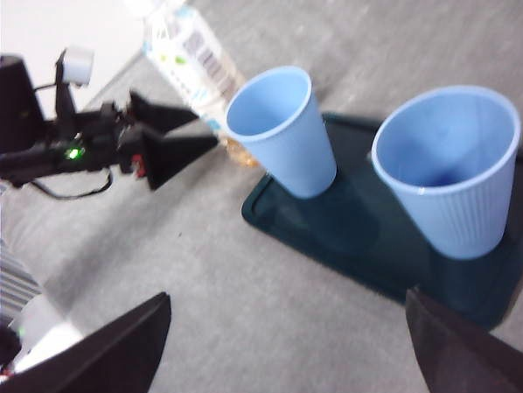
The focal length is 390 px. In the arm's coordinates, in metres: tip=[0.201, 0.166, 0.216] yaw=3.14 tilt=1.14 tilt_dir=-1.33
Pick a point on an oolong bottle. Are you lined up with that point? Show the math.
Oolong bottle: at (197, 57)
Going straight down, the gripper lands: below the image
Gap right in the image: about -0.109 m
Gap up in the image: about 0.290 m
Image right, in the arm's axes = (cos(yaw), sin(yaw)) = (cos(3.14), sin(3.14)) = (-1.000, 0.002)
Image up, in the arm's axes = (-sin(yaw), cos(yaw)) = (-0.002, -1.000)
Move = gap right * image right + gap up * image up = -0.109 * (-1.000, 0.002) + 0.290 * (-0.002, -1.000) = (0.108, -0.290) m
New position = tip + move = (0.201, 0.166) + (0.108, -0.290) = (0.309, -0.124) m
Distance to move = sqrt(0.108^2 + (-0.290)^2) = 0.309 m
Lined up (within 0.02 m)? 0.309 >= 0.02, so no
